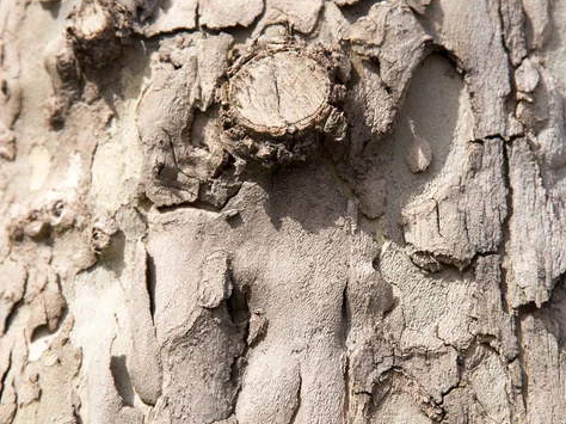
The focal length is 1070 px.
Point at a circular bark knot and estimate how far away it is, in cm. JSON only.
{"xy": [283, 103], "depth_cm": 43.2}
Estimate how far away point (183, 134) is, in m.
0.452
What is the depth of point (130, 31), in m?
0.473
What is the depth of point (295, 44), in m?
0.444
